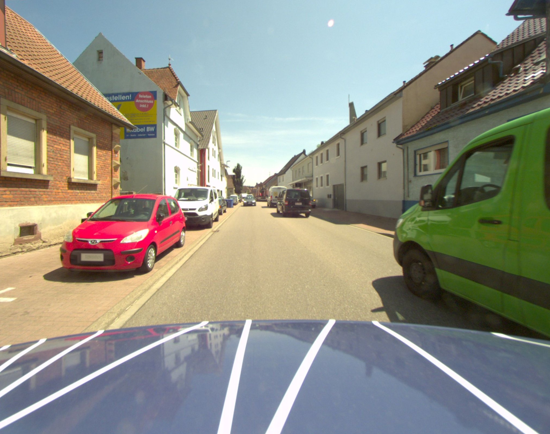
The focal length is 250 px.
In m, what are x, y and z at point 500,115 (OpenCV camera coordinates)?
(7.36, -3.39, 8.70)

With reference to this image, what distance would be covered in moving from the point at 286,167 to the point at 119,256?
63.5 m

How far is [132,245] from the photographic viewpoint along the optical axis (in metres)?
4.40

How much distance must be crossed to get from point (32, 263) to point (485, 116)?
1402 cm

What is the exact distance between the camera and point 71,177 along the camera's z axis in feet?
23.6

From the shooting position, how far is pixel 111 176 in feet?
30.0

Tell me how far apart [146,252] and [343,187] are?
2083 cm

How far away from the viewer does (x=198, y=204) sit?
35.0 ft

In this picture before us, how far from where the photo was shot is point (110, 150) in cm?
901

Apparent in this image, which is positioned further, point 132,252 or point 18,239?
point 18,239

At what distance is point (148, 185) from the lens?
14717 mm

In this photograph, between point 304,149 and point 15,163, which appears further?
point 304,149

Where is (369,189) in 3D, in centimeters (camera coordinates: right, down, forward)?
(647, -195, 1789)

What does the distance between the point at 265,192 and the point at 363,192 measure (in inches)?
2137

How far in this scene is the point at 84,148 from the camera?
7.82 metres

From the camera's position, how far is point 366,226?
13.3m

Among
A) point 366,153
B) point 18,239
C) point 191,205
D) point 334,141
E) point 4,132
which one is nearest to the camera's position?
point 4,132

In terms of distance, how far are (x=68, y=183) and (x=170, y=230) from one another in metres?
4.11

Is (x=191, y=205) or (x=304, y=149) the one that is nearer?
(x=191, y=205)

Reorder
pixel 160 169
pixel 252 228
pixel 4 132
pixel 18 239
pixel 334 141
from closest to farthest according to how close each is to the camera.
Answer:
1. pixel 4 132
2. pixel 18 239
3. pixel 252 228
4. pixel 160 169
5. pixel 334 141

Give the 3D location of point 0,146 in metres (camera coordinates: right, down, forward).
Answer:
(-6.28, -1.59, 4.89)

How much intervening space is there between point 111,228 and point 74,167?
4930mm

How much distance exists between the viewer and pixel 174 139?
17.2 metres
